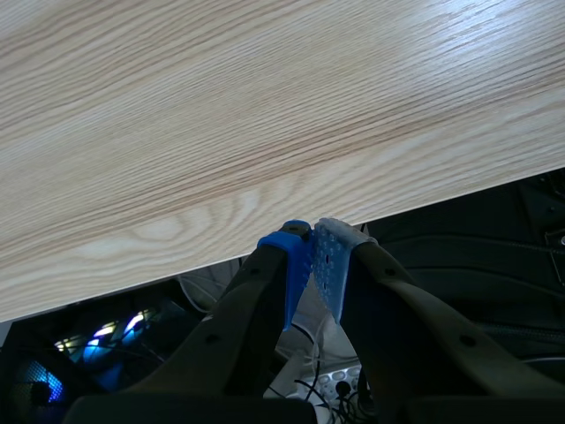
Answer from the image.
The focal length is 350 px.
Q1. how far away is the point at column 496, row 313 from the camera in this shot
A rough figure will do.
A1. 36 centimetres.

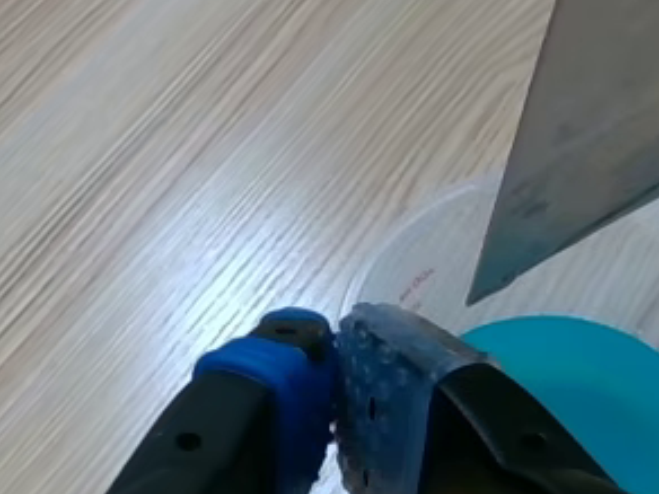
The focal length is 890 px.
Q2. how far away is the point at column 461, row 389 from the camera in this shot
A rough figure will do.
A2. 9 centimetres.

